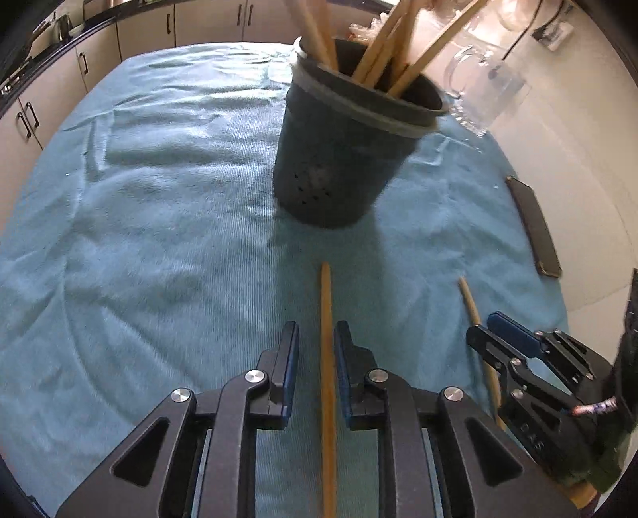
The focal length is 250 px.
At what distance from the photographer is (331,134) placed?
9.5cm

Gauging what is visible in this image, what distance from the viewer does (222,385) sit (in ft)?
0.369

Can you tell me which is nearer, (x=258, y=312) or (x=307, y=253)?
(x=258, y=312)

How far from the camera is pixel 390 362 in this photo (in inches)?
5.48

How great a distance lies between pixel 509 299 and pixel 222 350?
9.88 inches

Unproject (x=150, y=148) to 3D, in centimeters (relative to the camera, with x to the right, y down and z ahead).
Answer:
(-14.1, -9.9, 15.4)

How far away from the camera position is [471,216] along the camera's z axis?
0.699 ft

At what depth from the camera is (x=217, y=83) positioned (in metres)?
0.207

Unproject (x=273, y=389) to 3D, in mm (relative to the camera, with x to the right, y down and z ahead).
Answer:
(-15, 42, 75)

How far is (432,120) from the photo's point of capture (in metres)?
0.086

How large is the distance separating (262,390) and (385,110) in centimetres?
11.2

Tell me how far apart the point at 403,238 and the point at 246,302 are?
122 mm

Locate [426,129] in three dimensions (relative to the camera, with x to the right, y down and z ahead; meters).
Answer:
(0.049, -0.061, 0.090)

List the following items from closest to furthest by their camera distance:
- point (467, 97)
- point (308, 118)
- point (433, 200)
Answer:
point (308, 118)
point (433, 200)
point (467, 97)

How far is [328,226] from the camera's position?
0.531 ft

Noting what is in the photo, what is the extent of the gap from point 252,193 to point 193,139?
0.082m

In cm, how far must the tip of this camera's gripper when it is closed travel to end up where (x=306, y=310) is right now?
1.4

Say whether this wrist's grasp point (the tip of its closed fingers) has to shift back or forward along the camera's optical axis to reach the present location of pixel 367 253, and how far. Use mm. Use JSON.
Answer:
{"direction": "forward", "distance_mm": 34}

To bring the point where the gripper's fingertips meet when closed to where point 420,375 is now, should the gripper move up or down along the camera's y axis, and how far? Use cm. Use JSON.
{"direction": "down", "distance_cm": 3.8}

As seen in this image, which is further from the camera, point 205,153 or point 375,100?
point 205,153

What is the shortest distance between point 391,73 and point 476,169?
0.227 meters

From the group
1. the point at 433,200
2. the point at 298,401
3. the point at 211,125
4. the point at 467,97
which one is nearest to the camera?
the point at 298,401

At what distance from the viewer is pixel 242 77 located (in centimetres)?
22.0

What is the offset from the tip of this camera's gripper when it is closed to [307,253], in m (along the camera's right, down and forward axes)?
(-0.006, -0.042, 0.023)

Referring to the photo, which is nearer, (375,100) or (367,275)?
(375,100)

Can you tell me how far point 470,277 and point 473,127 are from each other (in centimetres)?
31.6

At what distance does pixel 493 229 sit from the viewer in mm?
217
